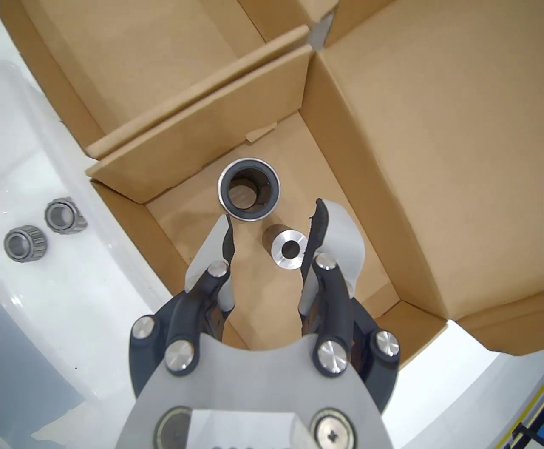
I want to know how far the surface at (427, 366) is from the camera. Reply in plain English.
29.6 centimeters from the camera.

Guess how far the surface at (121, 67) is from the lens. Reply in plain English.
The surface at (121, 67) sits about 19.7 centimeters away.

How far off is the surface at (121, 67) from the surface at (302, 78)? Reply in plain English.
It comes to 18.5 centimeters.

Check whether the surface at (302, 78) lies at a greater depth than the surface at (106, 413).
No.

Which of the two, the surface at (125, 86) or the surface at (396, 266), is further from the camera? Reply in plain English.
That would be the surface at (396, 266).

